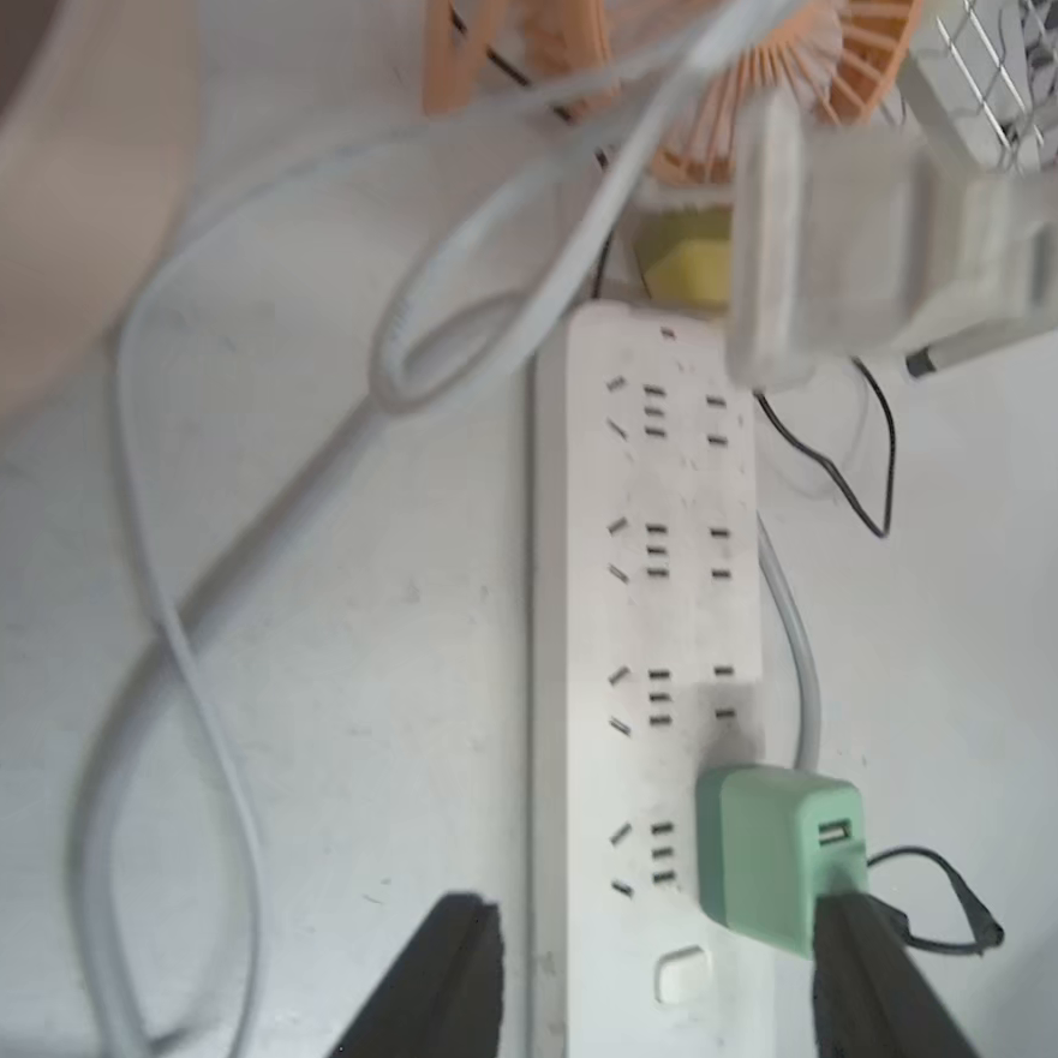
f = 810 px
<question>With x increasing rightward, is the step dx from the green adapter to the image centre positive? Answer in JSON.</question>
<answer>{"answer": "no"}</answer>
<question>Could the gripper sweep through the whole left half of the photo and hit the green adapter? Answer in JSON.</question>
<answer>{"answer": "no"}</answer>
